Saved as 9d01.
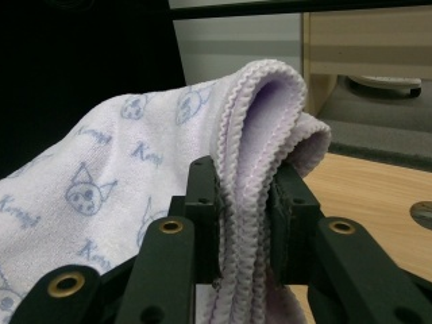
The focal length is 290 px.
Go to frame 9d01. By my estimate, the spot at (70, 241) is 131 mm from the camera.
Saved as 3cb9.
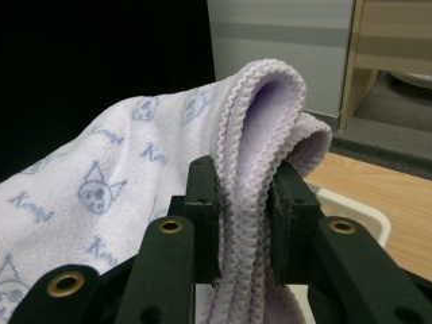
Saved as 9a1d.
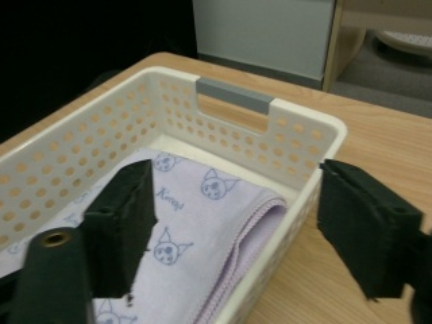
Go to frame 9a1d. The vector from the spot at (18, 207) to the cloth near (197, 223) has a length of 154 mm.
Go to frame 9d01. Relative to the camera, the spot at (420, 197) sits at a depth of 388 mm.
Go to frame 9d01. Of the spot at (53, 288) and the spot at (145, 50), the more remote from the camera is the spot at (145, 50).
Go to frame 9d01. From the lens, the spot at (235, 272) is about 89 mm away.
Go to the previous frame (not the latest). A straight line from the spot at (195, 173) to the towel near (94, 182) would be 86 mm long.
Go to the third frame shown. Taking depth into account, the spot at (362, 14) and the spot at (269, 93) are 991 mm apart.
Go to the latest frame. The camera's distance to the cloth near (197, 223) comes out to 216 mm.
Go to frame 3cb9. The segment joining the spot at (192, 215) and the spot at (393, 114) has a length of 1658 mm.
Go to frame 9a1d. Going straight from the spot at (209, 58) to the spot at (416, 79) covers 1024 mm.
